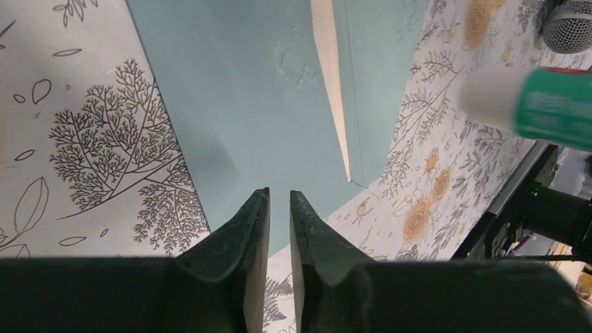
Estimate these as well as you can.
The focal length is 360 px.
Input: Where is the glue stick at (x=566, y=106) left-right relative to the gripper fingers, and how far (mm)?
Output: 69 millimetres right.
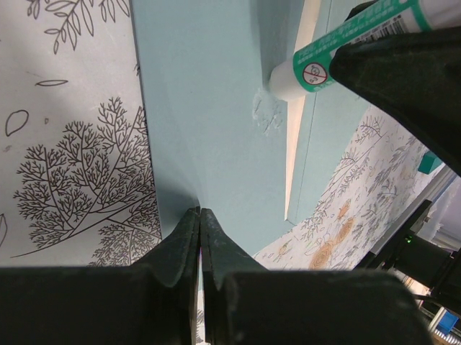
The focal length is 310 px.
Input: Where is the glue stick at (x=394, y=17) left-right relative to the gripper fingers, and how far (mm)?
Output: 61 millimetres right.
